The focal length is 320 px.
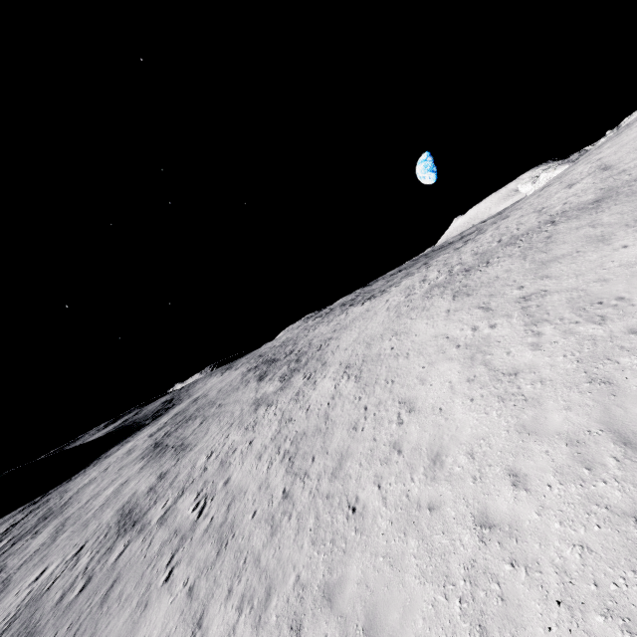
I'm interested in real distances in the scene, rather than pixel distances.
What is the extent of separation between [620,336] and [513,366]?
2.49 meters

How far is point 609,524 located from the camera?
4.80 m

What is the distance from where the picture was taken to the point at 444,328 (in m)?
14.8

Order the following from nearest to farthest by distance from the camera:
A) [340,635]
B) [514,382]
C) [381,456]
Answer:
[340,635], [514,382], [381,456]

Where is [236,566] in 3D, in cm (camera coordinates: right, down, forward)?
(-277, 838, 1074)

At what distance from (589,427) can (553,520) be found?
195 cm

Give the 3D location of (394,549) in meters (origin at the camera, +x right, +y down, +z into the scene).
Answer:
(1.72, 5.22, 7.18)

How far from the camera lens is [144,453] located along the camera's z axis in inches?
1464

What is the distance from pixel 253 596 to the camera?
29.8 feet

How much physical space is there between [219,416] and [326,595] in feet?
89.8

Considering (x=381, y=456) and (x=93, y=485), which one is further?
(x=93, y=485)

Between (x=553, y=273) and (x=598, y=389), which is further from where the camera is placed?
(x=553, y=273)

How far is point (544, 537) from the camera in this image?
5277 millimetres

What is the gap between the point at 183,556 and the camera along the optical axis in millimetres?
13453

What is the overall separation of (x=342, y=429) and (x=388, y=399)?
2.41 meters

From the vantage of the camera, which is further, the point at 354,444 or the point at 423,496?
the point at 354,444

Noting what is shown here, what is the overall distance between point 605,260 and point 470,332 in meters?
4.63

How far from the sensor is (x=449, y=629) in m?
5.28

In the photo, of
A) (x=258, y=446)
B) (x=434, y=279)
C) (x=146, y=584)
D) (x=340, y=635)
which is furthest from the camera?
(x=434, y=279)

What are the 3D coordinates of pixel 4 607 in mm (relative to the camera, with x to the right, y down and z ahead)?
(-19703, 18142, 19984)

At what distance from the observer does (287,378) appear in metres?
29.5

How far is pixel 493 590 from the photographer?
525 cm

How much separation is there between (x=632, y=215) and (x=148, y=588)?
22.9 metres
